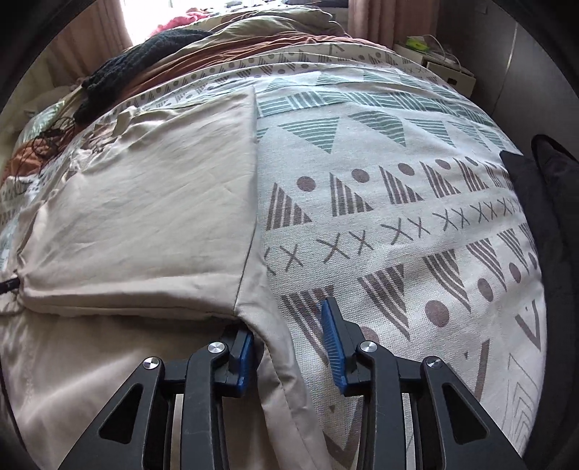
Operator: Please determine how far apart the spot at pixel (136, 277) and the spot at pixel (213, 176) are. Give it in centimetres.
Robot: 9.5 centimeters
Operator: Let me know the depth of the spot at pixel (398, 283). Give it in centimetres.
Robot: 11.9 centimeters
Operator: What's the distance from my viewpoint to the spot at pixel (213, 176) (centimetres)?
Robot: 16.1 centimeters
